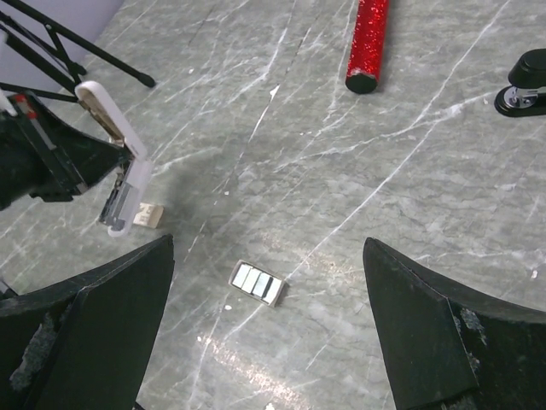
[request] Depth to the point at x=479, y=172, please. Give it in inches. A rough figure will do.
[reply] I'd estimate 13 inches.
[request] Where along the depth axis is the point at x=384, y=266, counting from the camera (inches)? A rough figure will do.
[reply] About 5 inches.
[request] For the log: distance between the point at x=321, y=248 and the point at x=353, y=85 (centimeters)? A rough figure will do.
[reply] Roughly 20 centimeters.
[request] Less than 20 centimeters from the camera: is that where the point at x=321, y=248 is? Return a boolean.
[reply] False
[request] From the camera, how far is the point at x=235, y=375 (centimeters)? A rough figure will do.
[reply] 34 centimeters from the camera.
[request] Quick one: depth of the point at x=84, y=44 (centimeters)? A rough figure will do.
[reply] Maybe 50 centimeters.
